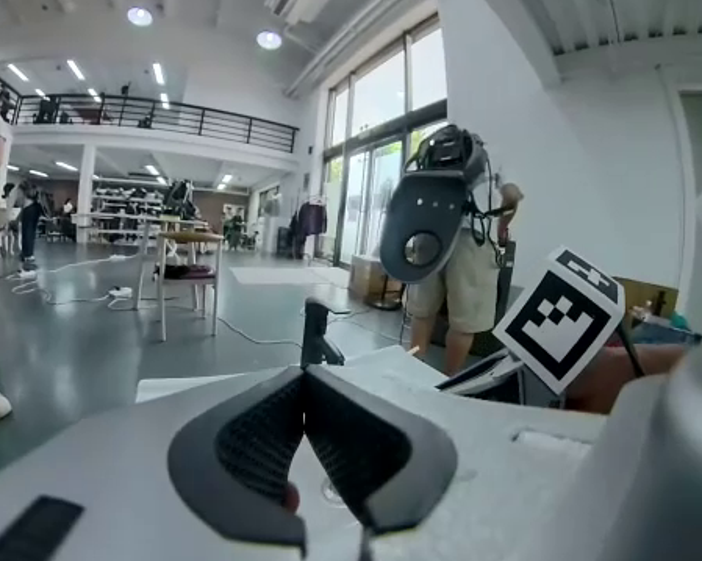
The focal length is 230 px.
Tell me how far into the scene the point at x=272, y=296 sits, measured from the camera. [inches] Approx. 96.2 inches.
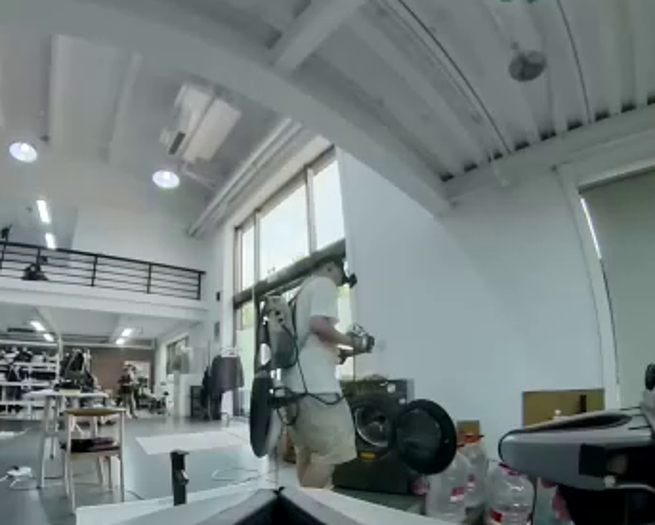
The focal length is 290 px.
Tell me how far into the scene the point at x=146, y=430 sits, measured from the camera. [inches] Approx. 129.1 inches.
